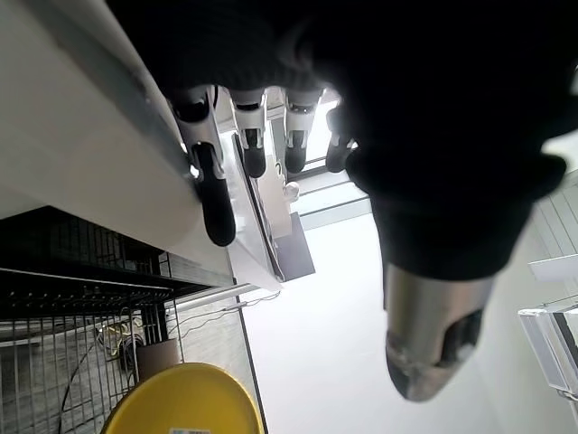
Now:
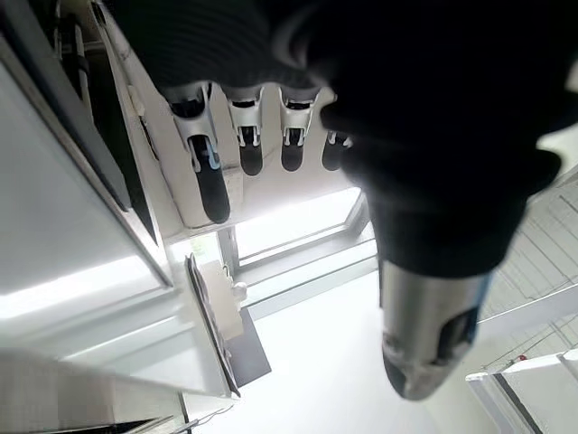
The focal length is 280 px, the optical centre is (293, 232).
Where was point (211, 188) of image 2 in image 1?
moved
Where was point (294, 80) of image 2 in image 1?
on the gripper
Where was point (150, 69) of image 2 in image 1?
on the gripper
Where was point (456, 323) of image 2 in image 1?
on the gripper
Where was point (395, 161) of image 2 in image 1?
on the gripper
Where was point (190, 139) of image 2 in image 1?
on the gripper
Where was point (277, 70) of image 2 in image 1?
on the gripper
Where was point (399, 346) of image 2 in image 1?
on the gripper
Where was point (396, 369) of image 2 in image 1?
on the gripper
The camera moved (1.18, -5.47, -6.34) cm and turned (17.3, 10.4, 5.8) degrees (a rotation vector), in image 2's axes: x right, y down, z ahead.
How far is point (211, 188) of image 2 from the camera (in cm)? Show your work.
Same point in image 1: it moved, so can't triangulate
Estimated depth ≈ 14.4 cm
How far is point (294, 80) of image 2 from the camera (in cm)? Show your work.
Same point in image 1: it moves with the camera, so can't triangulate
Estimated depth ≈ 6.9 cm
